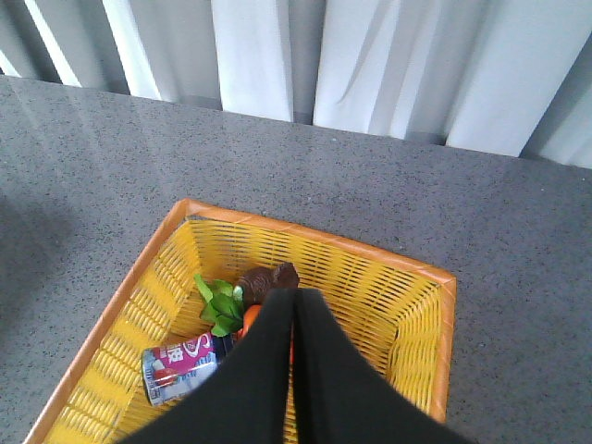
Distance of the spot at pixel (34, 162) from the lens? No need to be exact. 57 cm
what is distance of the spot at pixel (33, 182) to the camera
No need to be exact. 56 cm
Not the pixel distance, the real one: how far is the spot at pixel (580, 405) from the spot at pixel (311, 32)? No need to be exact. 47 cm
Okay, how far behind the spot at pixel (580, 405) does the spot at pixel (330, 197) sit? No need to be exact. 13 cm
Which object lies further away from the lens, the spot at pixel (311, 32) or the spot at pixel (247, 112)? the spot at pixel (247, 112)
For this image, determine the depth of the spot at pixel (347, 181). No need to be exact. 57 cm
Find the distance between the spot at pixel (347, 181) and the spot at pixel (34, 162). No need to be exact. 39 cm
